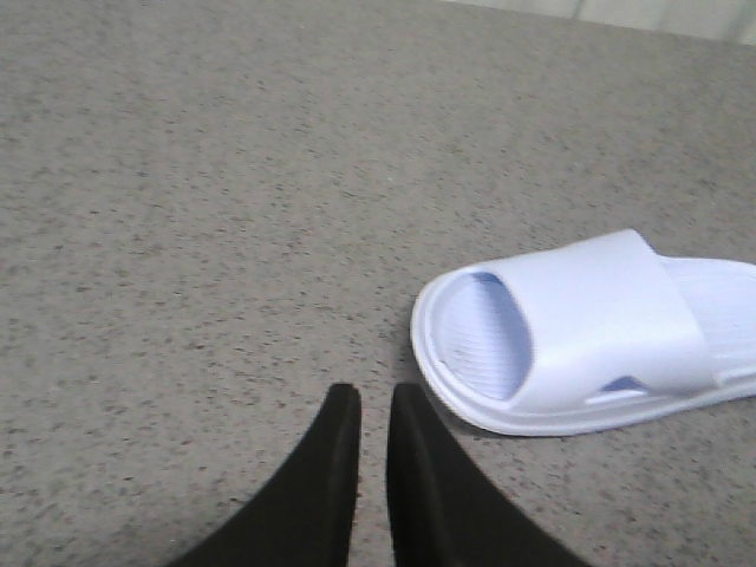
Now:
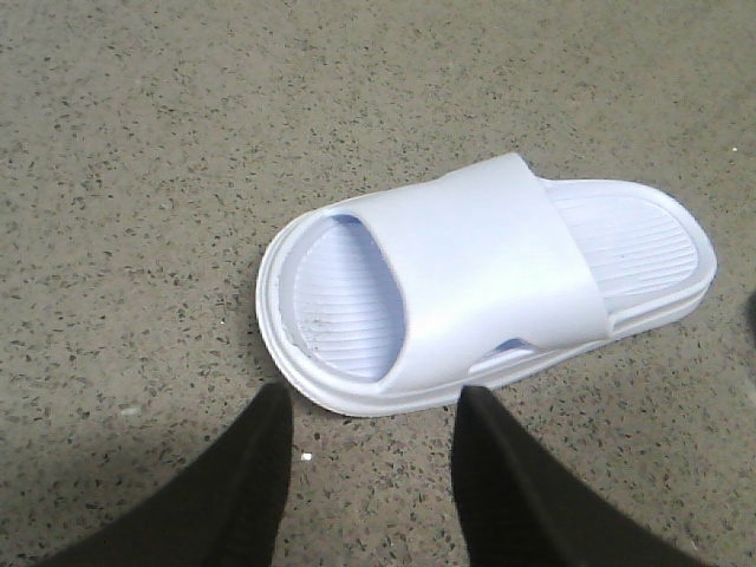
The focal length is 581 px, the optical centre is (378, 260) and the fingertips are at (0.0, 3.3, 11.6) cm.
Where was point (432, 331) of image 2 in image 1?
[555, 362]
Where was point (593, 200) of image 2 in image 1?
[708, 275]
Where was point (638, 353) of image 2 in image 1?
[751, 415]
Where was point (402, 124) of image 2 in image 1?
[532, 210]
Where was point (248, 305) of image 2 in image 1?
[402, 339]
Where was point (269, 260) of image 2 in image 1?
[424, 300]
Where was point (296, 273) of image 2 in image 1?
[443, 313]
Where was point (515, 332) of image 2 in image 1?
[628, 369]
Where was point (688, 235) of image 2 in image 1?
out of view
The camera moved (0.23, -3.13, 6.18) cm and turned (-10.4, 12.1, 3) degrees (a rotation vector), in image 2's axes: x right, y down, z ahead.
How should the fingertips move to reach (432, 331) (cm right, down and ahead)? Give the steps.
Same point in image 1: (555, 362)
Lens distortion: small
Corrected for the turn = (555, 362) rotated by (10.4, -12.1, -3) degrees = (428, 248)
Shift in y = 248 − 331 = -83 px
Pixels from centre = 248 − 260 = -12 px
Depth = (focal length × move down − pixels from centre × move ahead) / shift = (581 × (-3.13) − (-12) × 6.18) / (-83) = (-1818.53 − (-74.16)) / (-83) = -1744.37 / (-83) = 21.0 cm
Right of the camera = (x − centre x) × depth / focal length = (432 − 378) × 21.0 / 581 = 2.0 cm
Down from the camera = (y − centre y) × depth / focal length = (331 − 260) × 21.0 / 581 = 2.6 cm
Offset = (right, down, depth) − fingertips = (2.0, 2.6, 21.0) − (0.0, 3.3, 11.6) = (2.0, -0.7, 9.4) cm
Between the fingers? no
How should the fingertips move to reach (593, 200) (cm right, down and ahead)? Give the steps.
Same point in image 1: (708, 275)
Lens distortion: small
Corrected for the turn = (708, 275) rotated by (10.4, -12.1, -3) degrees = (562, 159)
Shift in y = 159 − 200 = -41 px
Pixels from centre = 159 − 260 = -101 px
Depth = (focal length × move down − pixels from centre × move ahead) / shift = (581 × (-3.13) − (-101) × 6.18) / (-41) = (-1818.53 − (-624.18)) / (-41) = -1194.35 / (-41) = 29.1 cm
Right of the camera = (x − centre x) × depth / focal length = (593 − 378) × 29.1 / 581 = 10.8 cm
Down from the camera = (y − centre y) × depth / focal length = (200 − 260) × 29.1 / 581 = -3.0 cm
Offset = (right, down, depth) − fingertips = (10.8, -3.0, 29.1) − (0.0, 3.3, 11.6) = (10.8, -6.3, 17.5) cm
Between the fingers? no
